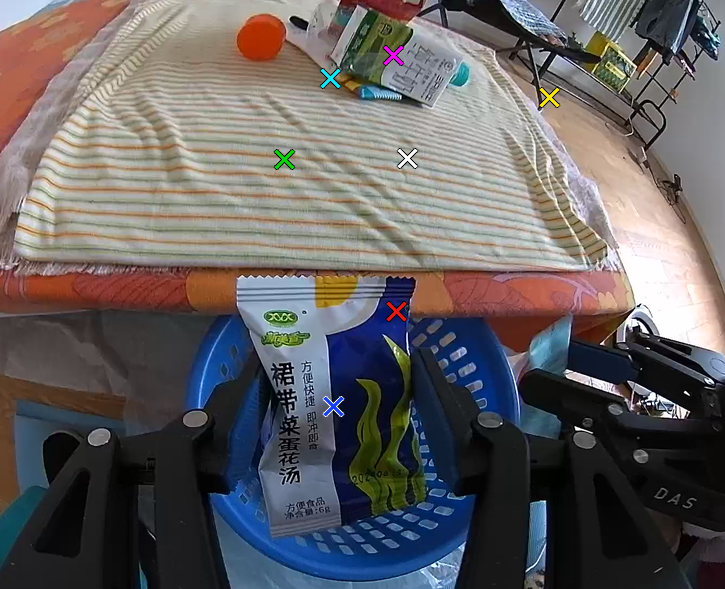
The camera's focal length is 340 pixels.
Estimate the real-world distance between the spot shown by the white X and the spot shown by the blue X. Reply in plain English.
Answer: My estimate is 20.5 cm.
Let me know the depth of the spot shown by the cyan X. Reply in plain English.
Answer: 26.8 cm, roughly.
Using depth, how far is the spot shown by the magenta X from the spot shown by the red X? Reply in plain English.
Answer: Estimated: 23.8 cm.
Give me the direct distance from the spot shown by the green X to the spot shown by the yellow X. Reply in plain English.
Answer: It's about 184.4 cm.
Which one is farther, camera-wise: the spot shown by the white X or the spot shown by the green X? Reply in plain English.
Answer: Probably the spot shown by the white X.
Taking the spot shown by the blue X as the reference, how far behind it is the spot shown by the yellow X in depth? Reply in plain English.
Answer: Close to 126.8 cm.
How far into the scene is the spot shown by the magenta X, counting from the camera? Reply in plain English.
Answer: Close to 23.4 cm.
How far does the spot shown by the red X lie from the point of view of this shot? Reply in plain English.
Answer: Looks like 12.1 cm.
